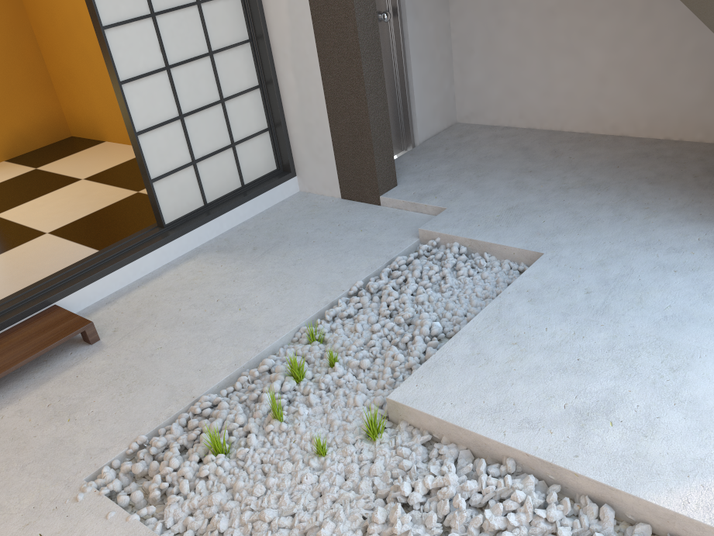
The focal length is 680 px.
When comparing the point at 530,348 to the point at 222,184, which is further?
the point at 222,184

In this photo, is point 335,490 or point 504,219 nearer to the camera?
point 335,490

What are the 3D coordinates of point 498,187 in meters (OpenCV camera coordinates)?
(0.80, -0.45, 3.91)

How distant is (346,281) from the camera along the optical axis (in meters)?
3.31

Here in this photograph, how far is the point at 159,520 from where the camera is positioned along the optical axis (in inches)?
85.1

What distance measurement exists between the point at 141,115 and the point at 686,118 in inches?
121

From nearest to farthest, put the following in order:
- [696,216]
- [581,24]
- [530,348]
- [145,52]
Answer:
[530,348]
[696,216]
[145,52]
[581,24]

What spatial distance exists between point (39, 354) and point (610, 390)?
232 cm

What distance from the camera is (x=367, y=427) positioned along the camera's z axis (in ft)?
7.52

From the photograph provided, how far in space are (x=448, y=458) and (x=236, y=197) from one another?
2459 millimetres

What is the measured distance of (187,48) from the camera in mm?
3784

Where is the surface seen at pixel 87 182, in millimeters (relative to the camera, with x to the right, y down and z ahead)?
(-1901, -599, 4882)

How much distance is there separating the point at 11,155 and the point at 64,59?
0.92 metres

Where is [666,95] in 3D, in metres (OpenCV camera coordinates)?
(1.79, -0.99, 4.08)

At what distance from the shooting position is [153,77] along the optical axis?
3654mm

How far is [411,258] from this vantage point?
339 centimetres

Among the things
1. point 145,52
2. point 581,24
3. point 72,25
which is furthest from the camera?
point 72,25

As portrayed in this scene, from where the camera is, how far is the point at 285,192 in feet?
14.4

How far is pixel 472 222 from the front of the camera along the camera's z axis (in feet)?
11.7

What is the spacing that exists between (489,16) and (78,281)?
9.98 ft

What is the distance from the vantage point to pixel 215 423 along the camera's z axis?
8.02 feet

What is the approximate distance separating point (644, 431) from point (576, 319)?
657mm

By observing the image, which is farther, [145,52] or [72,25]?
[72,25]
